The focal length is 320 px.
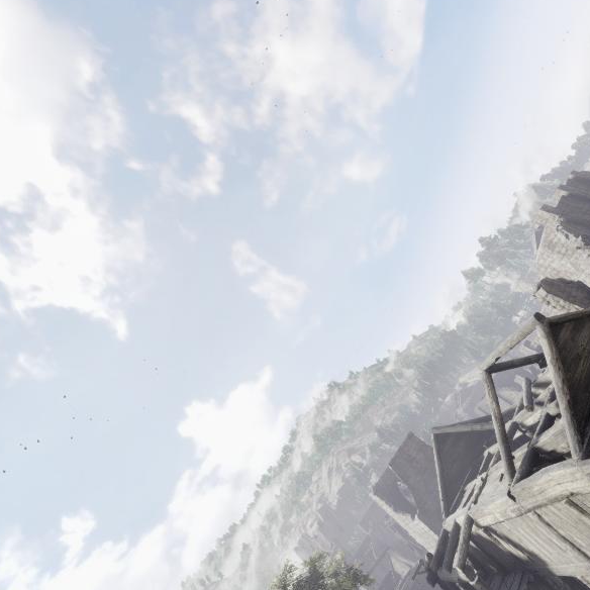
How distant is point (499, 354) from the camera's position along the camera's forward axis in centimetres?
1510

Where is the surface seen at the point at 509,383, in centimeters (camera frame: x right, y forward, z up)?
(3273, 4890, -1339)

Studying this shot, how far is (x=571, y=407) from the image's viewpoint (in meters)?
10.6

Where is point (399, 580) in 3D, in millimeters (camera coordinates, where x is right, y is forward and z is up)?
(12300, 37793, -33154)

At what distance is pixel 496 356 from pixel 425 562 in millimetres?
14037

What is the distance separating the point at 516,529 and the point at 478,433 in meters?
10.0

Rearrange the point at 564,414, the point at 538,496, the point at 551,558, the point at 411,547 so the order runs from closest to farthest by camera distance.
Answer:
1. the point at 564,414
2. the point at 538,496
3. the point at 551,558
4. the point at 411,547

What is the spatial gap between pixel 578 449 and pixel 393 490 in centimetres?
2871

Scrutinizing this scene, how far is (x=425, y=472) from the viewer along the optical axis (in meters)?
29.9

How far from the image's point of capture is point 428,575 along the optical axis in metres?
20.1

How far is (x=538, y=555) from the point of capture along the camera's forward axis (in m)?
13.9

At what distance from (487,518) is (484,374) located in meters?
6.62

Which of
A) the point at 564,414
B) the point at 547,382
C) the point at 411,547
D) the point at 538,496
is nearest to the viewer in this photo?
the point at 564,414

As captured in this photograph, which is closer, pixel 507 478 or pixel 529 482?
pixel 529 482

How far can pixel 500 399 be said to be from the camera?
138 feet

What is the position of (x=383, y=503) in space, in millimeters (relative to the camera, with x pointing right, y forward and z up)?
(8861, 32073, -20604)

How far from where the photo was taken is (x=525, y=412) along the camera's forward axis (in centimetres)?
1860

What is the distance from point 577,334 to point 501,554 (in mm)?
11965

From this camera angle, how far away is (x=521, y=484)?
40.6ft

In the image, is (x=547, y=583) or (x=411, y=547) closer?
(x=547, y=583)

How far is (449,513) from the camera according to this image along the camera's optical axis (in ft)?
66.5

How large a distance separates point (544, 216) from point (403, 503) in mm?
30478

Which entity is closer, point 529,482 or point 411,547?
point 529,482
